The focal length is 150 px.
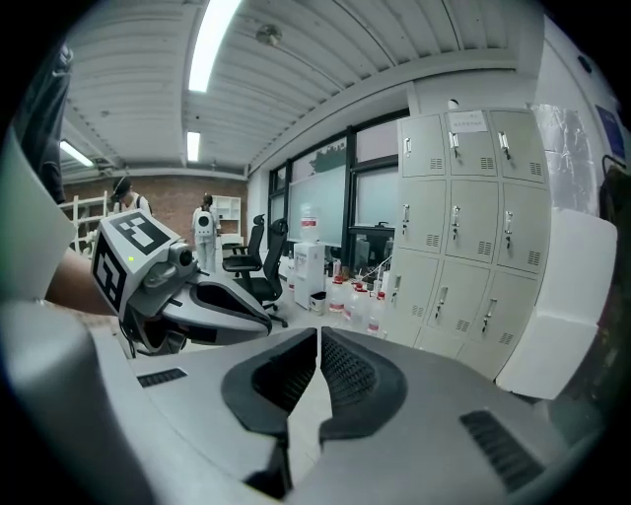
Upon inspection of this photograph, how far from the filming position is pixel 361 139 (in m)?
1.834

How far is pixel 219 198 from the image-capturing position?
12.589ft

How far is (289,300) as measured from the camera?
7.085 ft

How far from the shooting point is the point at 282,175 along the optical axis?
348.7 cm

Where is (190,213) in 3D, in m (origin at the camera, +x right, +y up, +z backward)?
(-3.597, 1.144, -3.425)

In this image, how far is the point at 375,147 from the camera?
5.576 feet

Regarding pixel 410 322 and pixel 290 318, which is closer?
pixel 410 322

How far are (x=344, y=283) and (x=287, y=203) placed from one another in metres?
2.378

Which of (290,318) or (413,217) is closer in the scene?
(413,217)

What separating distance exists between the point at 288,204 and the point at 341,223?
159.0cm

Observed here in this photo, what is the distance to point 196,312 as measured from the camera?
10.9 cm

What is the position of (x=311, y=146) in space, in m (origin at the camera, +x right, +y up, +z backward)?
(-0.119, 2.105, -2.557)

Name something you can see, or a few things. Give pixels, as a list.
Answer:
- lockers (463, 237)

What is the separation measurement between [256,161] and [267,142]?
3.008 feet

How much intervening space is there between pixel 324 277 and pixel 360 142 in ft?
6.805

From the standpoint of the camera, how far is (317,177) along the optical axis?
2.525m

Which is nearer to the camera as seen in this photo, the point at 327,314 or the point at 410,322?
the point at 410,322

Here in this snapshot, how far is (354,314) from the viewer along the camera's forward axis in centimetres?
144.6
